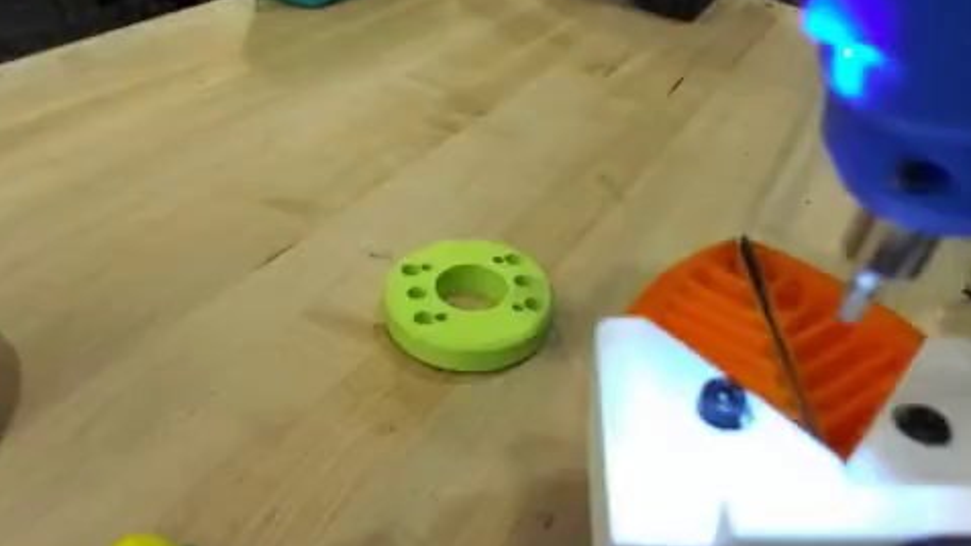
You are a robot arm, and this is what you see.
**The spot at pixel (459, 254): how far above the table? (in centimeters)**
2.1 cm

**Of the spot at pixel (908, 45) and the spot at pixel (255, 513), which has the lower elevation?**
the spot at pixel (255, 513)

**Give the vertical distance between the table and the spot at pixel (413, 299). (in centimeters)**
1.9 cm

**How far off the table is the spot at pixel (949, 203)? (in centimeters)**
24.1 cm

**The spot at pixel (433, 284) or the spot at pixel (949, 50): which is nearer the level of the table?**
the spot at pixel (433, 284)

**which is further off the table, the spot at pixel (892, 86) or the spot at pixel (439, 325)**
the spot at pixel (892, 86)

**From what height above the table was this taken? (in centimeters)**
28.1 cm

